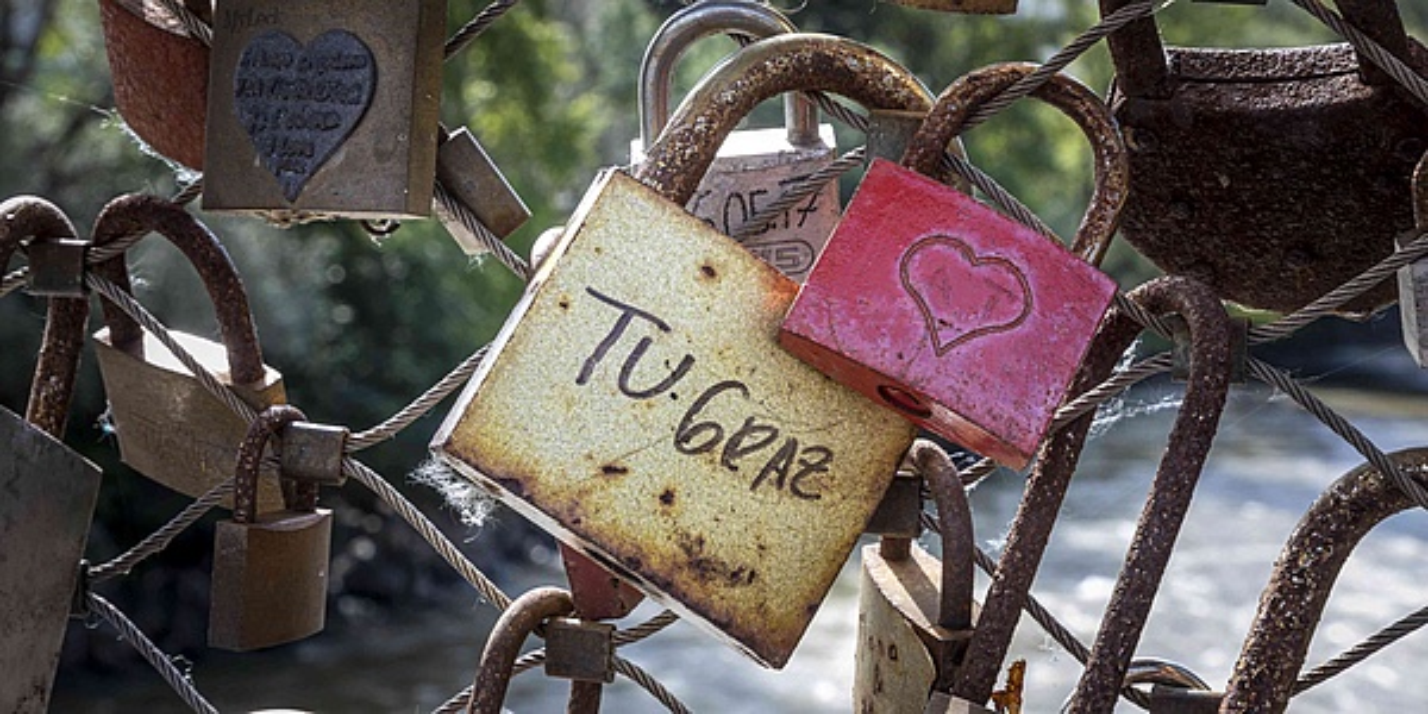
Input: Depth reading at the rusty padlock near x=686, y=384? (in cm) Use a full sentence.
Output: Relative to the camera, the rusty padlock near x=686, y=384 sits at a depth of 41.2 cm.
Input: Is point x=893, y=334 more than 30 cm from where the picture was taken?
Output: Yes
Input: camera to the pink padlock near x=960, y=284 distance pls
(in cm) Use a full sentence.
Output: The pink padlock near x=960, y=284 appears at a camera distance of 40.9 cm.
Input: Between the padlock shackle near x=1038, y=512 and the pink padlock near x=960, y=284, how far is it? (in cm) Use a full sentence.
Output: The Euclidean distance from the pink padlock near x=960, y=284 to the padlock shackle near x=1038, y=512 measures 4.4 cm.
Input: Guess how far the padlock shackle near x=1038, y=512 is from the lens. (in cm) Use a full sentence.
Output: The camera is separated from the padlock shackle near x=1038, y=512 by 43.4 cm.
Input: How far are point x=274, y=503 and the rusty padlock near x=686, y=384 from each other? (in cm) Use a full sentence.
Output: The distance from point x=274, y=503 to the rusty padlock near x=686, y=384 is 17.9 cm.
Input: How distant is point x=893, y=334 from point x=329, y=453? (in cm) Tell me briefly.
Output: Straight-line distance, point x=329, y=453 to point x=893, y=334: 16.0 cm.
Input: Is point x=941, y=320 out past 86 cm from the camera?
Output: No
